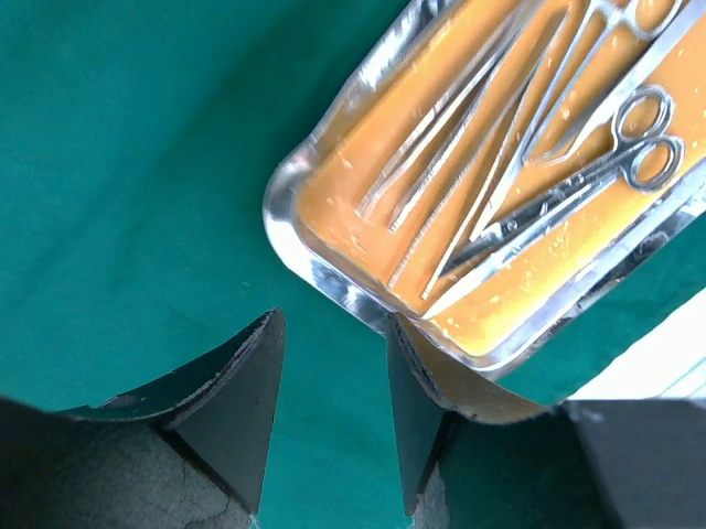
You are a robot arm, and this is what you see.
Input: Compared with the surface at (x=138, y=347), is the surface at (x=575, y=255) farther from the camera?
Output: yes
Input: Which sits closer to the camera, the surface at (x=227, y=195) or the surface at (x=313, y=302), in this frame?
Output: the surface at (x=227, y=195)
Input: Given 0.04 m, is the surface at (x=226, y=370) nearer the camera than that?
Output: no
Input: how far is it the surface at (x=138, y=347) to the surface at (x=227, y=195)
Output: 0.086 m
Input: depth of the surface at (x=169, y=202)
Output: 0.177 m
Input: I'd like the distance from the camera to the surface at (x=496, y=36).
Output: 0.177 m
